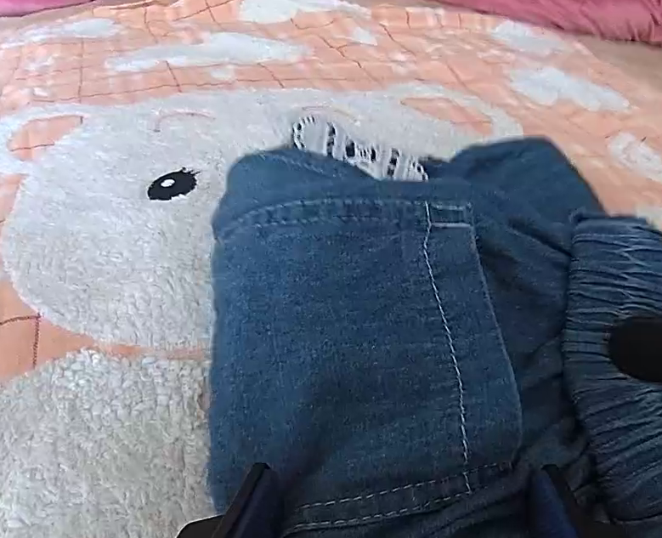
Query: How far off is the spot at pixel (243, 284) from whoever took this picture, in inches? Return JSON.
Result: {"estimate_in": 6.1}
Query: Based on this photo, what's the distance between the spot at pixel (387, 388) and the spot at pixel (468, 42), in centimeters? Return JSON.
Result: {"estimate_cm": 52.3}
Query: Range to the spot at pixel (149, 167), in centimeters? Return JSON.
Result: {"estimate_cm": 28.3}
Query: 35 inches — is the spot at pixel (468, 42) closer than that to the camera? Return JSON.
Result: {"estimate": true}
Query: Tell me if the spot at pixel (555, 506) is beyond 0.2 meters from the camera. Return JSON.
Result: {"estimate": false}
